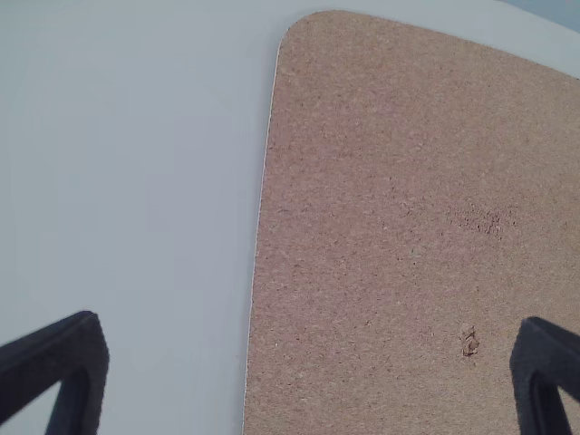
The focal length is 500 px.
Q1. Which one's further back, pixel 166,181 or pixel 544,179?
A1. Checking pixel 166,181 against pixel 544,179, the farther from the camera turns out to be pixel 544,179.

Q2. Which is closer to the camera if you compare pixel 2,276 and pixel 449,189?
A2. Between pixel 2,276 and pixel 449,189, the one closer to the camera is pixel 2,276.

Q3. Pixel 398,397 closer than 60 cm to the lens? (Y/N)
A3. Y

